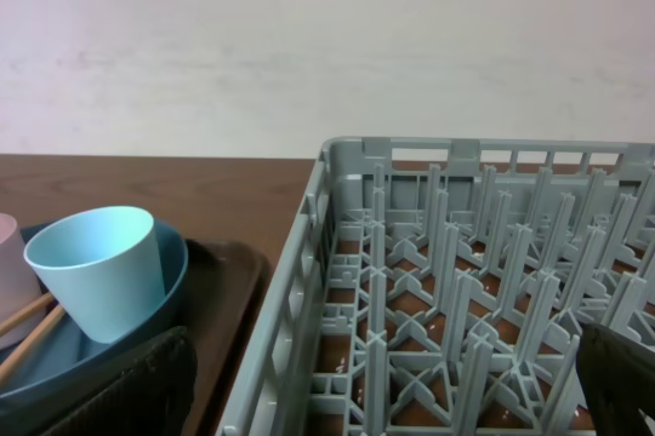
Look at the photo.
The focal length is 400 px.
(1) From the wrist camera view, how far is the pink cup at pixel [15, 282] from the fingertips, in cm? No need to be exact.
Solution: around 31 cm
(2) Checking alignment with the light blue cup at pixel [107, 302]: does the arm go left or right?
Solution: left
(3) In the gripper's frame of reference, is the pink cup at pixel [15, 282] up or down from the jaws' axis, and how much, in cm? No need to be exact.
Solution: down 9 cm
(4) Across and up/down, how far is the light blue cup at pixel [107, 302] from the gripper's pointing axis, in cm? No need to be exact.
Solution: left 19 cm, down 9 cm
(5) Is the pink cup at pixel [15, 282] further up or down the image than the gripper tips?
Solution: up
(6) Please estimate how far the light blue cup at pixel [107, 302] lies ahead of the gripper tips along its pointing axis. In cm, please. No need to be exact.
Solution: around 14 cm
